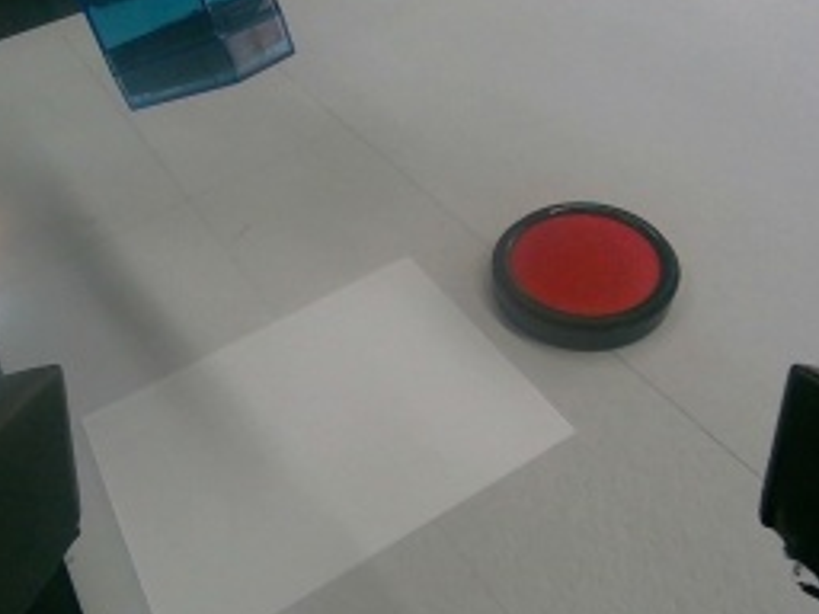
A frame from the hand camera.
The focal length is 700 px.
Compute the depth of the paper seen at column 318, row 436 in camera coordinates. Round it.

25cm

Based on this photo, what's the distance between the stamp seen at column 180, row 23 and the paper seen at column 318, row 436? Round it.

14cm

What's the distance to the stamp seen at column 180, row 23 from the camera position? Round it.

16cm

